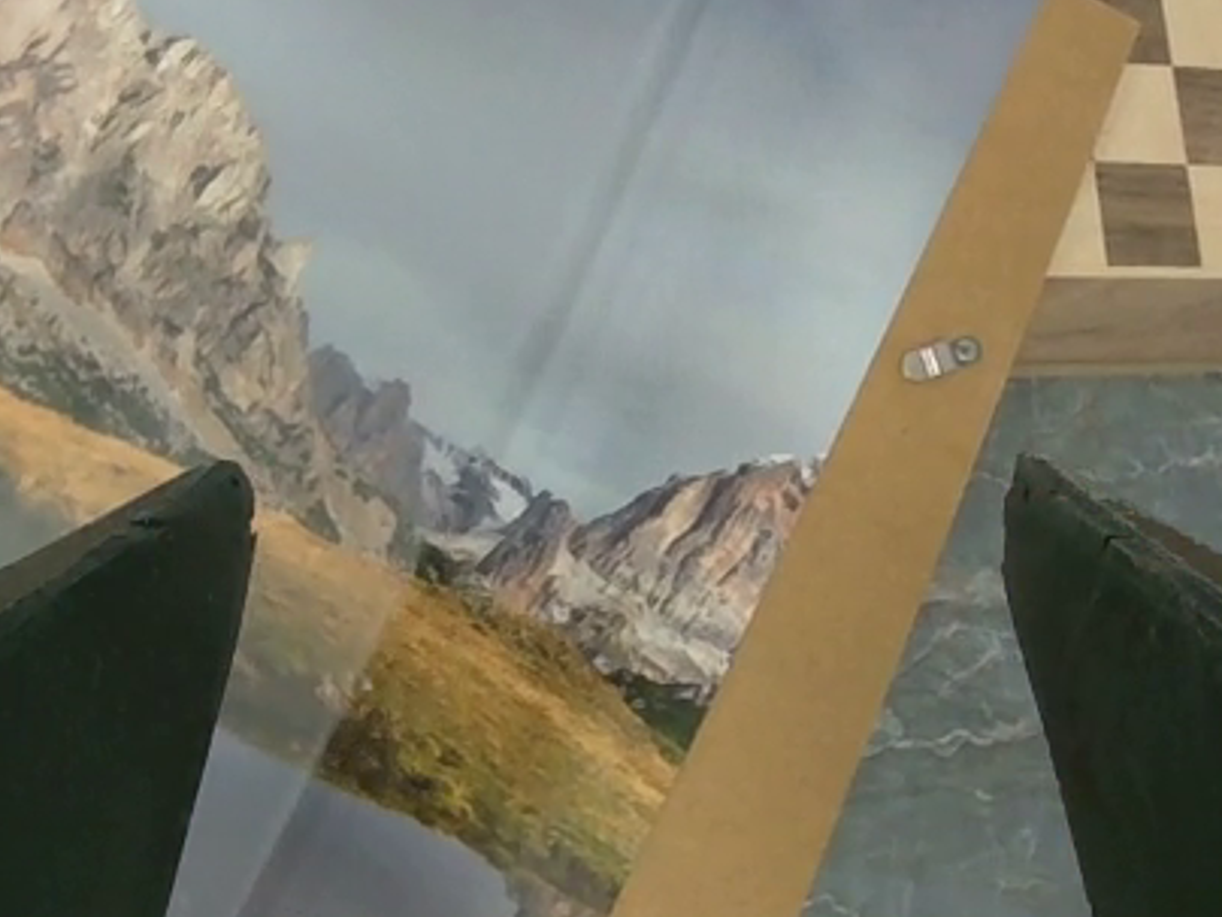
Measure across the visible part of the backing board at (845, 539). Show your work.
Real span ≈ 3.7 cm
Edge pixels: (795, 517), (930, 578)
Span in the image = sqrt((930 - 795)^2 + (578 - 517)^2) = 148 px
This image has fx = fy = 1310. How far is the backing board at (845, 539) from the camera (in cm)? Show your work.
Distance from the camera = focal length * real span / span in the image = 1310 * 3.7 / 148 = 32.8 cm
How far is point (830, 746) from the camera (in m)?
0.305
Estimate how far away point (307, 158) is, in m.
0.310
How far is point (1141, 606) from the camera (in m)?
0.109
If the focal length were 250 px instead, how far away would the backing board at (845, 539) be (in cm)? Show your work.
Distance from the camera = focal length * real span / span in the image = 250 * 3.7 / 148 = 6.2 cm
